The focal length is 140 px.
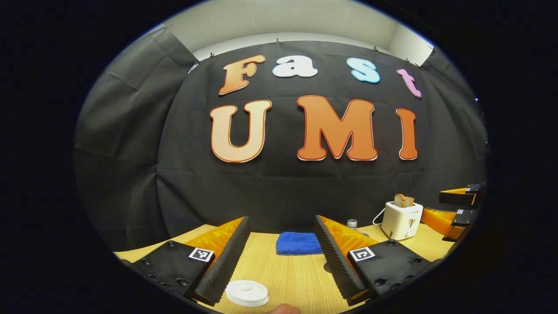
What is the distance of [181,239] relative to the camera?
1.272 ft

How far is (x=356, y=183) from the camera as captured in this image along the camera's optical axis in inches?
21.19

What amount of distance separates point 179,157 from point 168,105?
0.403m

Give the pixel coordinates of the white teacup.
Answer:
[247, 293]

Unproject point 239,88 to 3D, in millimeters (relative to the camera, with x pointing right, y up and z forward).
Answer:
(-218, 431, 637)

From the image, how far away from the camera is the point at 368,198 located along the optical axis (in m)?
0.520

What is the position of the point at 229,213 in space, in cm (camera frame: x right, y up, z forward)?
(-24.4, -29.6, 60.2)

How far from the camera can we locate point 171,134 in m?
0.609

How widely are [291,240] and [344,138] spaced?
0.530 m

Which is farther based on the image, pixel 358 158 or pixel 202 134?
pixel 202 134

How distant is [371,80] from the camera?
0.554m

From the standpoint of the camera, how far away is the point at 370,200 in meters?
0.517

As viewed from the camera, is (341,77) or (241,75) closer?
(341,77)

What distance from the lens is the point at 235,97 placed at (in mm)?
636

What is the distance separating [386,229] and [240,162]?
0.777 metres

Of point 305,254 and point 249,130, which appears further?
point 249,130

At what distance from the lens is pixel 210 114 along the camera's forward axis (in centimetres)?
65.1

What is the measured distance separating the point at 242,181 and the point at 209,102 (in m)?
0.536
